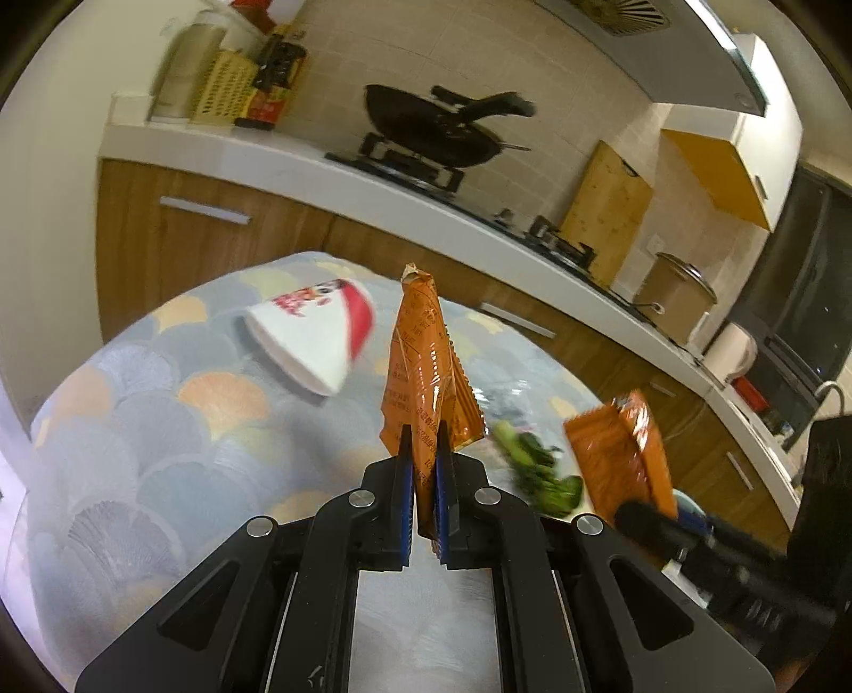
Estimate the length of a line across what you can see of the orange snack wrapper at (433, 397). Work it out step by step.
Actual size ≈ 3.5 cm
Opposite edges: (383, 416), (469, 385)
Apparent size = √((469 − 383)² + (416 − 385)²) = 91 px
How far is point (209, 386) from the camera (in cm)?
16.3
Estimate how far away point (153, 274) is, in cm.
34.7
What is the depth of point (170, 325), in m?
0.176
